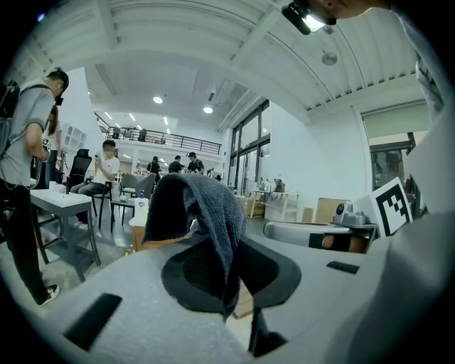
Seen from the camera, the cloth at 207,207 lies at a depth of 0.08 metres.
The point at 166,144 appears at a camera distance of 5.51 metres.
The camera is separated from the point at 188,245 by 0.07 metres.
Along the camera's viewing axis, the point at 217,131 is 6.69 metres out.
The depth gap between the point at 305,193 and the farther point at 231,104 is 2.83 metres.
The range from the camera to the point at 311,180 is 1.99 metres.
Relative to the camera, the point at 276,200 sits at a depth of 2.09 metres.
